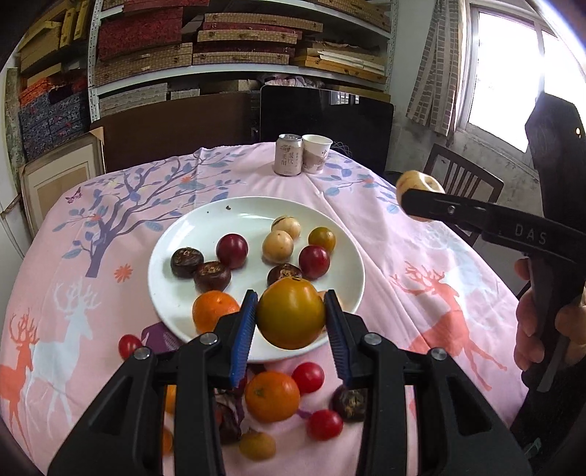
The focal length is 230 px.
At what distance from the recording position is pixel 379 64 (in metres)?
1.14

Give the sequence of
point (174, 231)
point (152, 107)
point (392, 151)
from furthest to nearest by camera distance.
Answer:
point (392, 151) > point (152, 107) > point (174, 231)

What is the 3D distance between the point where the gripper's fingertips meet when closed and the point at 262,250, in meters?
0.18

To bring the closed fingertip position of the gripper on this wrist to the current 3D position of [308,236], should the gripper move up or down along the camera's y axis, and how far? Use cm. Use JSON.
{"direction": "up", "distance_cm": 4.1}

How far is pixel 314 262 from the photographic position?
0.852 feet

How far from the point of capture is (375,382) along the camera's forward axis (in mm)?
55

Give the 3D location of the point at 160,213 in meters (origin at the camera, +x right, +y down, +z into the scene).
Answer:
(-0.238, -0.052, 0.366)

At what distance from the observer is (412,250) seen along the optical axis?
34.1 centimetres

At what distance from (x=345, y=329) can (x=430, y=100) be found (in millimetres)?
1583

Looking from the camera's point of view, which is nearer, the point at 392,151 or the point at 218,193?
the point at 218,193

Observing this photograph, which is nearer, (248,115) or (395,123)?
(248,115)

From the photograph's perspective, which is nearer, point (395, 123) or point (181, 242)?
point (181, 242)

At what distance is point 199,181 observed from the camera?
460mm

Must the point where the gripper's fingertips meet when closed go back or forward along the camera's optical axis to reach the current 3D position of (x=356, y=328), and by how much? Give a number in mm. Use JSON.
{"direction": "back", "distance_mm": 44}

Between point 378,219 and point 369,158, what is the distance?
1.27 meters

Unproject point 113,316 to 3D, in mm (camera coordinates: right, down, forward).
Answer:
(-211, 90, 197)

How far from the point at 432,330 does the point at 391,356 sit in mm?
228

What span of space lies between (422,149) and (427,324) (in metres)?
1.53

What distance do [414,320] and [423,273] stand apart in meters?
0.10

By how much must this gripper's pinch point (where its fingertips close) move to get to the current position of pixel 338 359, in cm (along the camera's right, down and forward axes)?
(2.0, 1.3, -4.9)

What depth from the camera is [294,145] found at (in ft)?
1.54

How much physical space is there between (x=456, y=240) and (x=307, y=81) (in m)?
1.34

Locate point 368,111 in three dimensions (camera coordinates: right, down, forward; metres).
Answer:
(0.526, -0.865, 1.252)

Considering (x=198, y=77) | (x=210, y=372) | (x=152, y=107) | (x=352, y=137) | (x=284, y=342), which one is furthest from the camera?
(x=352, y=137)

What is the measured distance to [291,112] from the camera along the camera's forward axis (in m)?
1.09

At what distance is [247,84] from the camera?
1.05 m

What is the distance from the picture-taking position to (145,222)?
33.2 centimetres
